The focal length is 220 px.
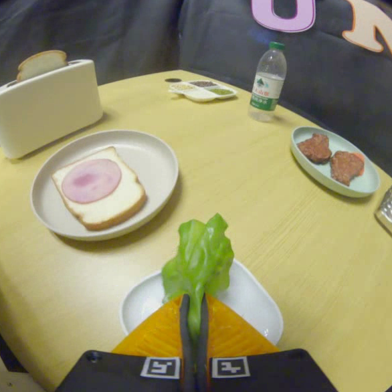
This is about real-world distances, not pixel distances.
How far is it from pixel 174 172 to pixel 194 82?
1.615 ft

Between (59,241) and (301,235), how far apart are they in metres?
0.310

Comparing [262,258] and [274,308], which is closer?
[274,308]

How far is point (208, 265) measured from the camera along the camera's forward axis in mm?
137

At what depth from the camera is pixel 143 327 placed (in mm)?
92

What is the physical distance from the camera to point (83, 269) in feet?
0.683

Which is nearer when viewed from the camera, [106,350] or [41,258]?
[106,350]

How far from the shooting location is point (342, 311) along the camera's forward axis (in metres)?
0.183

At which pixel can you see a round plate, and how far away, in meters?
(153,158), 0.323 meters

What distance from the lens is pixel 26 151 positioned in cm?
31.9

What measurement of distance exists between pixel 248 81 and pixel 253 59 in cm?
10.4

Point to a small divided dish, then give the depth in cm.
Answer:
(203, 91), 53.5 cm

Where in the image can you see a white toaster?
(43,106)

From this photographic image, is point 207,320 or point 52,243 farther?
point 52,243

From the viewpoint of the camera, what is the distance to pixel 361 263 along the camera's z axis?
9.07 inches

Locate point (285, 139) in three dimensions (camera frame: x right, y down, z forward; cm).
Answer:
(18.6, -14.0, 42.3)

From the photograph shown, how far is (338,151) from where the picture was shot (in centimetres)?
37.2

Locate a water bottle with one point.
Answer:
(267, 82)

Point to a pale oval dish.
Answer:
(364,183)

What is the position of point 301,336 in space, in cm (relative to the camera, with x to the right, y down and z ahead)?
(11.3, 16.9, 16.6)

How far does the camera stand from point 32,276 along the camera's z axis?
19.1 cm

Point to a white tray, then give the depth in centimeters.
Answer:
(256, 307), 19.0 centimeters

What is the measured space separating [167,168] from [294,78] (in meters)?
0.566
